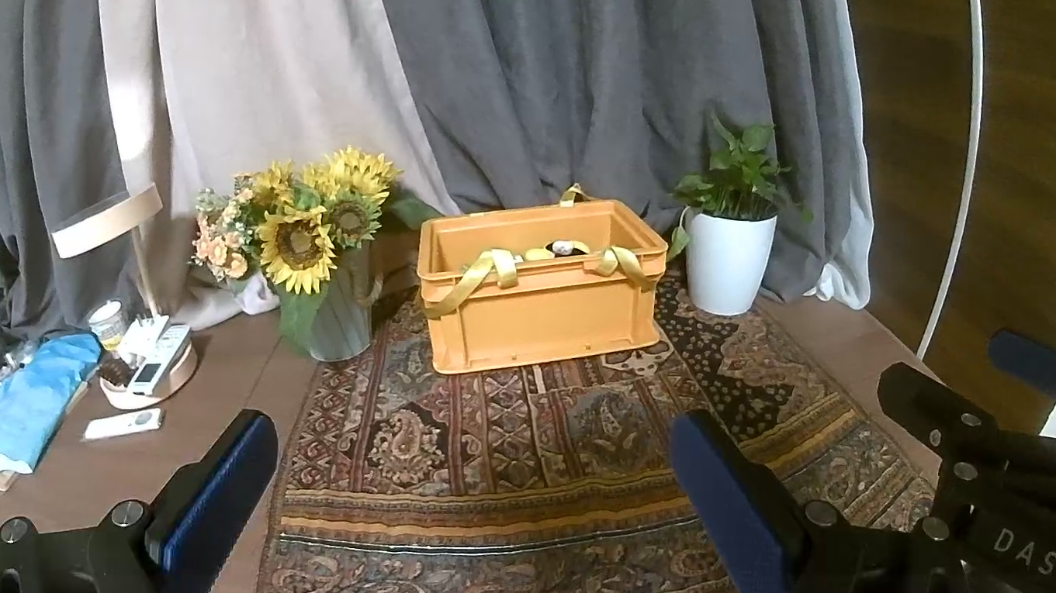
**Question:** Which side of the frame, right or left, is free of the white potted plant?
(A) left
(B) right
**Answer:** A

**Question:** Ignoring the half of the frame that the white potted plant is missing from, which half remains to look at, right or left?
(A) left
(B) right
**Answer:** B

